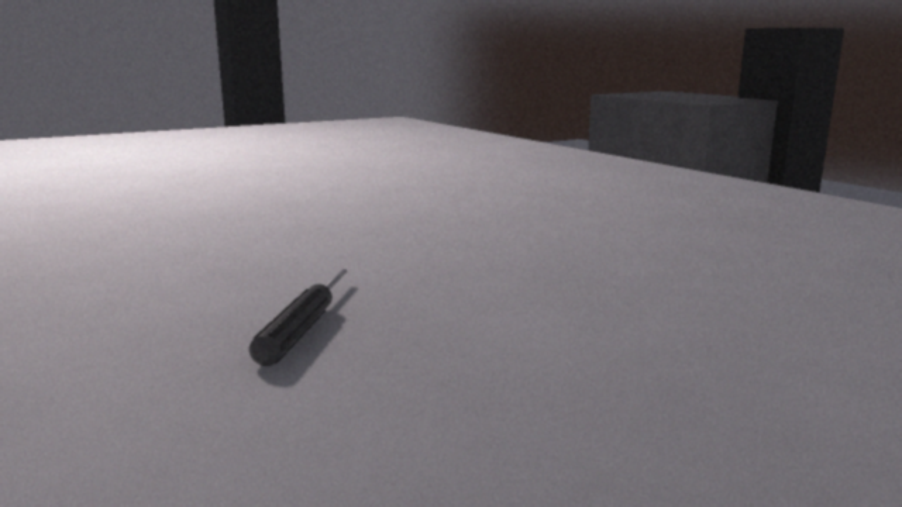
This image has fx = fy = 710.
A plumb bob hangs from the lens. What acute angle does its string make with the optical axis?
approx. 73°
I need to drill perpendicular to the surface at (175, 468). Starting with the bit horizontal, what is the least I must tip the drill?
approx. 90°
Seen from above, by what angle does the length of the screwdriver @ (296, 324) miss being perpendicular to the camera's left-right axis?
approx. 9°
